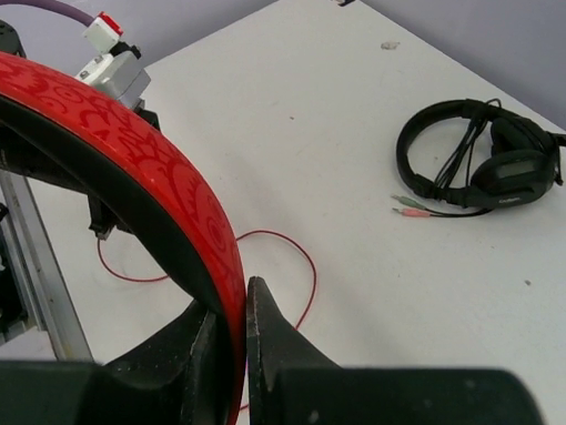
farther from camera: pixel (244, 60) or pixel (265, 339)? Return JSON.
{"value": "pixel (244, 60)"}
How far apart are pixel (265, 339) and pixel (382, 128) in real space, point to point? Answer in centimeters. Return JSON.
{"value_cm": 62.0}
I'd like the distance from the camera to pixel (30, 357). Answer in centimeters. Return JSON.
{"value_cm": 52.1}
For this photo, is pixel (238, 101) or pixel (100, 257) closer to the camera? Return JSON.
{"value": "pixel (100, 257)"}
